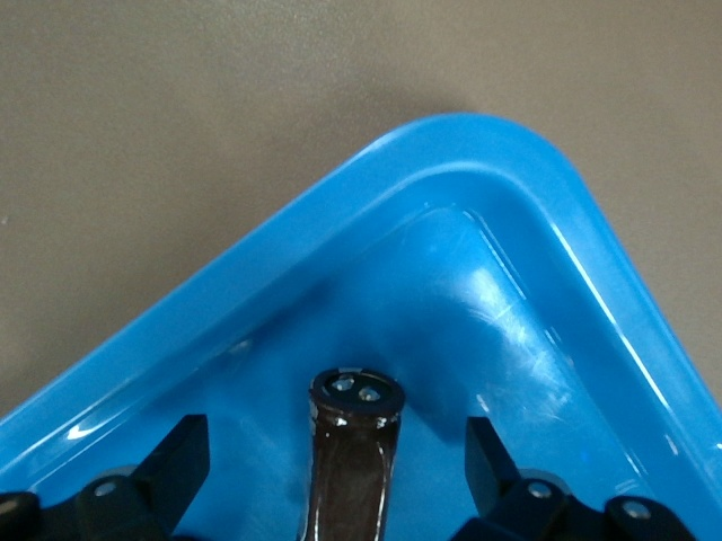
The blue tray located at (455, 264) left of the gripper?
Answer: no
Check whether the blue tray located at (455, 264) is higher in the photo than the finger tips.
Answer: yes
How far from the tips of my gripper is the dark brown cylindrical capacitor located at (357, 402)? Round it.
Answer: 2 in
